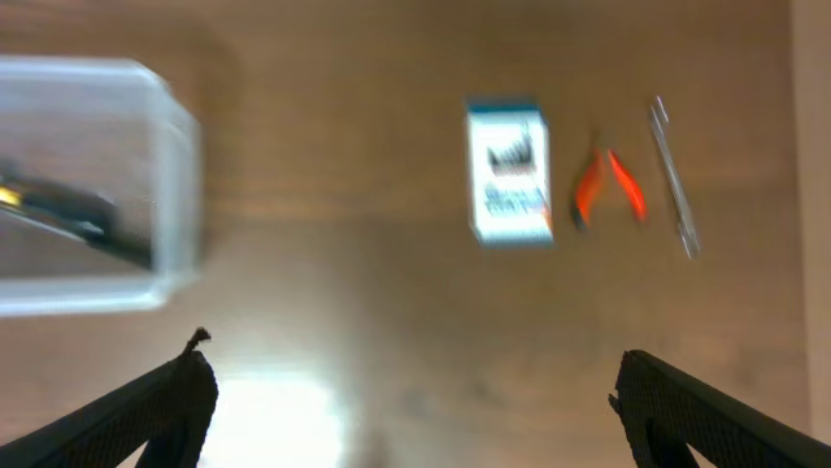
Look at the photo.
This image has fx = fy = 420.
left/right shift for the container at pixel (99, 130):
left 30.3 cm
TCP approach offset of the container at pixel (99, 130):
33.2 cm
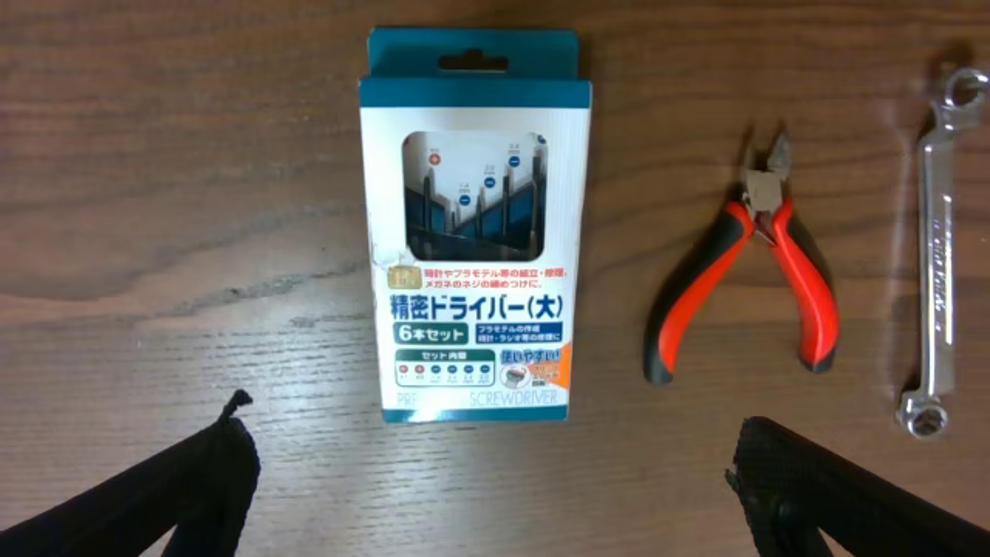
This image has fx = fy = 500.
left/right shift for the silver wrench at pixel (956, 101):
right 17.0 cm
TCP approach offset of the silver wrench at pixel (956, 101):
12.1 cm
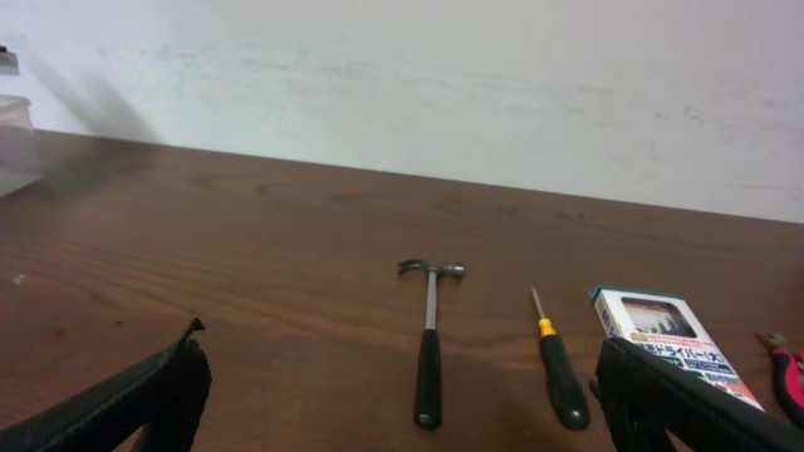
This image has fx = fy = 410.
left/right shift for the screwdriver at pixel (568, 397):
right 11.7 cm
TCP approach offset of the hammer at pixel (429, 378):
14.6 cm
